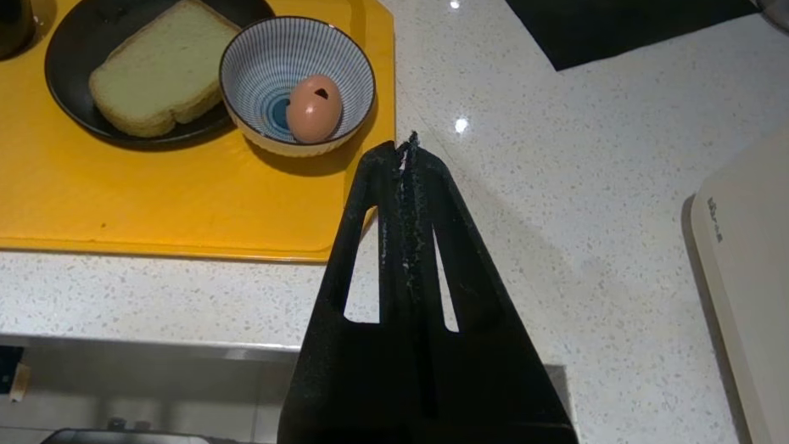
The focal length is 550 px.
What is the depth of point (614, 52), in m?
0.533
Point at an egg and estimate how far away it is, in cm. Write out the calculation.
Position in the image: (312, 115)
Edge pixels: (309, 76), (318, 141)
Apparent size = √((318 − 309)² + (141 − 76)²) = 66 px
Physical size ≈ 5.0 cm
Distance from the camera = focal length × physical size / apparent size = 550 × 5.0 / 66 = 41.7 cm
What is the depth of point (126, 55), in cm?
46.1
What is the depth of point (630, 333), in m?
0.399
